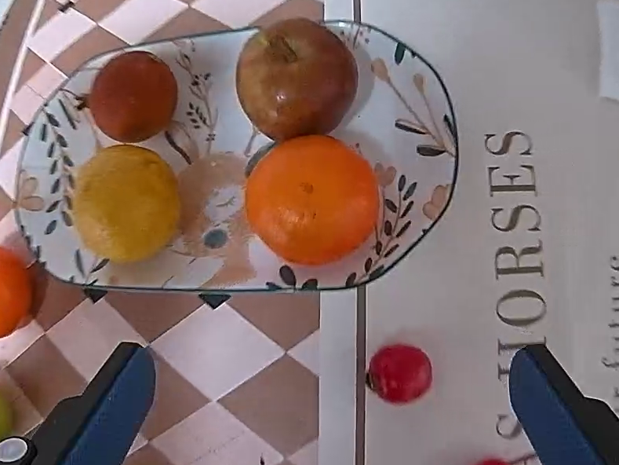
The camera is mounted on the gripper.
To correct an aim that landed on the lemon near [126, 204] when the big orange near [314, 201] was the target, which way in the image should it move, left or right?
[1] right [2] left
[1] right
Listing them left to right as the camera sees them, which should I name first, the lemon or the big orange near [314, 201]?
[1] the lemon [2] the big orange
[1] the lemon
